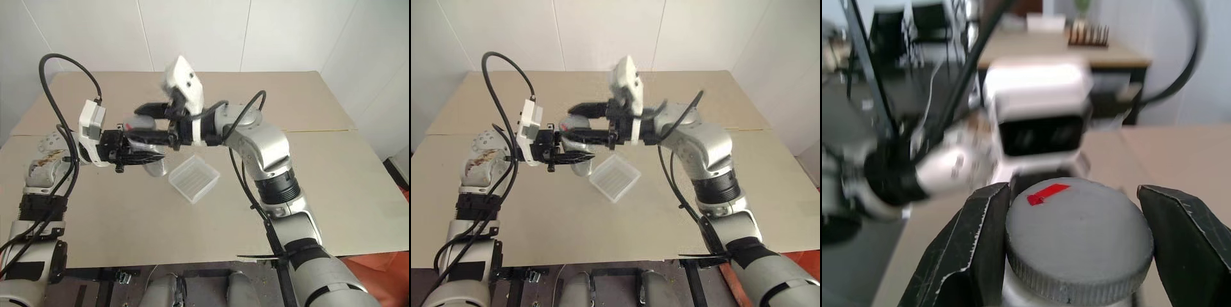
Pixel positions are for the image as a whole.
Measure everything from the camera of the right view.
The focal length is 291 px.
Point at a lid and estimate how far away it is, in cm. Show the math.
Pixel: (1077, 236)
Endpoints: (1006, 242), (1152, 242)
Span in pixels = 1152 - 1006 = 146 px
Actual span ~ 4.4 cm
Distance = focal length * actual span / span in pixels = 291 * 4.4 / 146 = 8.8 cm
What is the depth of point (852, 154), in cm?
24.7
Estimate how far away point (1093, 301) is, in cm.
7.7
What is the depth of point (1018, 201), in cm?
10.1
